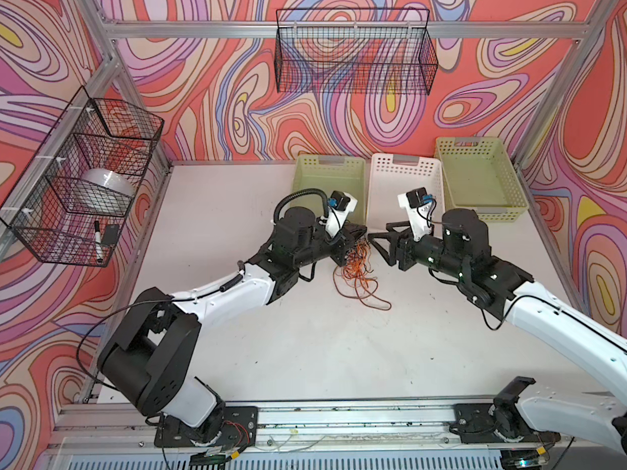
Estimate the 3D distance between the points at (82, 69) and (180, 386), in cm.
76.4
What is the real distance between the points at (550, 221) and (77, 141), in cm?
126.2
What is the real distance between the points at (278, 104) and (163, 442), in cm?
87.4
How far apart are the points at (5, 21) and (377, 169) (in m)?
0.932
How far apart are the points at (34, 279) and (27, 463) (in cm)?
33.0
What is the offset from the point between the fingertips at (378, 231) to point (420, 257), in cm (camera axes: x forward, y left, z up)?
-9.4, -6.4, -3.9
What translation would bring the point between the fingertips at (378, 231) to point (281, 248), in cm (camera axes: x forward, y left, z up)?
-10.2, 18.9, -2.2
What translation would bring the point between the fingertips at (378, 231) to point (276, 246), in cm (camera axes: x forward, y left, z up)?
-9.6, 19.9, -2.0
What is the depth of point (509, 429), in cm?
66.3
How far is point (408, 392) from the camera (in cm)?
80.6
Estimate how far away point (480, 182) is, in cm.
120.3
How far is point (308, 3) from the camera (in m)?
0.910
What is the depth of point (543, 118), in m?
1.132
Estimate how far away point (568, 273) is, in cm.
103.0
